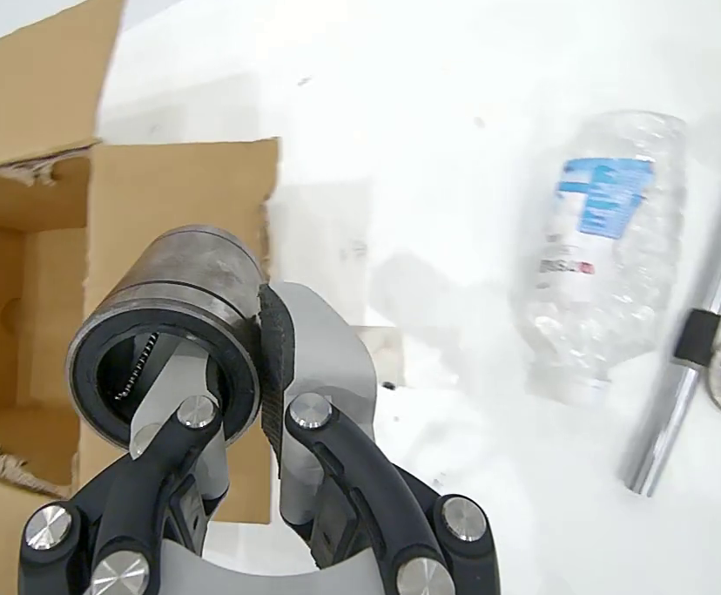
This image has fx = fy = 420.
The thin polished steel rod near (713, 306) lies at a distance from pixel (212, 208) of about 321 millimetres.
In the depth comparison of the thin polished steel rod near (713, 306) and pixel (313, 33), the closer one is the thin polished steel rod near (713, 306).
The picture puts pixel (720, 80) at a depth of 306 millimetres.
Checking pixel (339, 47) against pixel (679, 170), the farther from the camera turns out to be pixel (339, 47).
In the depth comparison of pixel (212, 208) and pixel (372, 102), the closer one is pixel (212, 208).
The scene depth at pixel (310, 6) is 393 millimetres.
